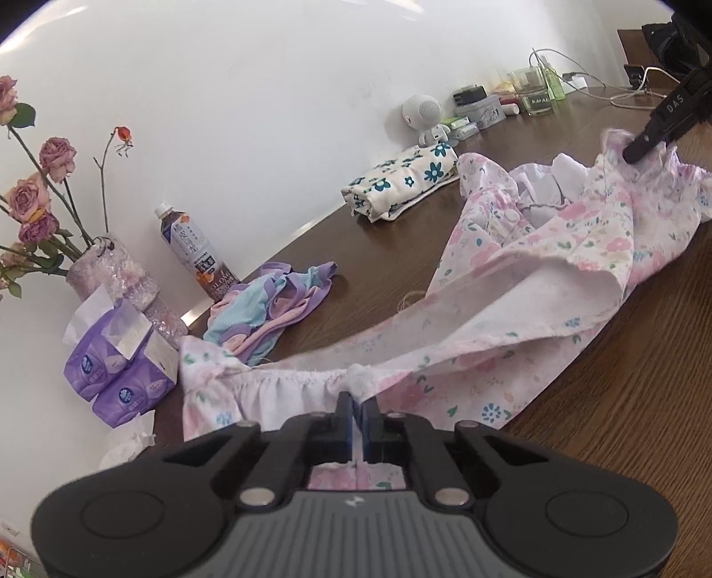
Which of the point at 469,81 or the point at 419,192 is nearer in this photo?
the point at 419,192

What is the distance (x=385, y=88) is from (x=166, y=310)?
0.626 meters

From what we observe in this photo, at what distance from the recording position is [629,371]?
132 mm

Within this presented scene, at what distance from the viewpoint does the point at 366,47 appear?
0.520 m

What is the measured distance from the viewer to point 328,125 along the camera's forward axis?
1.871 feet

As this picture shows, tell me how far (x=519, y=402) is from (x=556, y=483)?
101mm

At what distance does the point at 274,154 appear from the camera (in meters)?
0.555

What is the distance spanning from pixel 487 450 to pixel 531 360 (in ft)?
0.308

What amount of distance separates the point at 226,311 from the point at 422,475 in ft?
1.200

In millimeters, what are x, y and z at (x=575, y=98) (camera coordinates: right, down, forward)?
(535, -543, 529)

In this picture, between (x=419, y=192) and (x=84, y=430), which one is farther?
(x=84, y=430)

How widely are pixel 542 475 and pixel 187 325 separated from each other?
0.643m

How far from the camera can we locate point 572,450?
12.5cm

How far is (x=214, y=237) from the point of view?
57.0 cm

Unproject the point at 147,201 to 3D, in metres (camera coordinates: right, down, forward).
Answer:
(-0.385, -0.221, 0.492)

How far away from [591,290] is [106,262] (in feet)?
1.944

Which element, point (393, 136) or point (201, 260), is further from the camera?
point (393, 136)

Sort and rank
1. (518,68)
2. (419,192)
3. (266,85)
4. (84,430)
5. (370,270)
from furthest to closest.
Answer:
(518,68) → (84,430) → (266,85) → (419,192) → (370,270)

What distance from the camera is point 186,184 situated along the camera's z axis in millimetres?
512

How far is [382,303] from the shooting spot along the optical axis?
0.303 m

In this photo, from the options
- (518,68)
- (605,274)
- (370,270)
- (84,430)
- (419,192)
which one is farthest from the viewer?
(518,68)

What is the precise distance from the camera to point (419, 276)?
30.5cm

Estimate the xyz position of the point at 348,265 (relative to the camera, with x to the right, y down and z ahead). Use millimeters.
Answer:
(-9, -69, 403)
